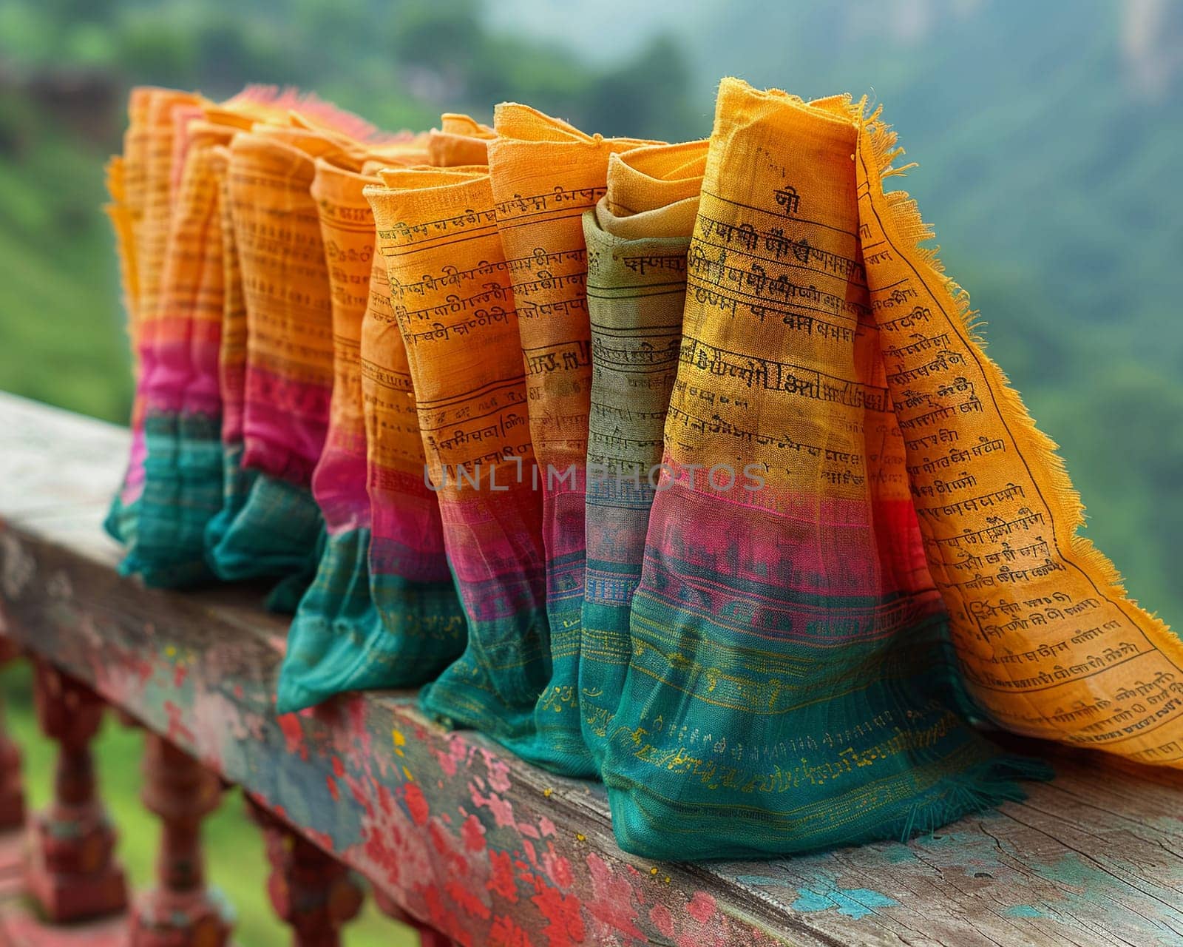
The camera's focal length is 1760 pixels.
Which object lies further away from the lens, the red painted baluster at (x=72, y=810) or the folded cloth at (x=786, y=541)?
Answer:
The red painted baluster sits farther back.
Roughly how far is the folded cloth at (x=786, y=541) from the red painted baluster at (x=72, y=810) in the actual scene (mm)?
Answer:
Approximately 893 millimeters.
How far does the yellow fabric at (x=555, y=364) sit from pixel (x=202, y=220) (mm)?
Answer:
323 millimeters
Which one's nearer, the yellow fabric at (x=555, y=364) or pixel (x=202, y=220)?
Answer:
The yellow fabric at (x=555, y=364) sits closer.
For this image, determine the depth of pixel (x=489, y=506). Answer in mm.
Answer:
Approximately 806 millimeters.
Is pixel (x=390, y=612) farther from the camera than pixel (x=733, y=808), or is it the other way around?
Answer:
I'd go with pixel (x=390, y=612).
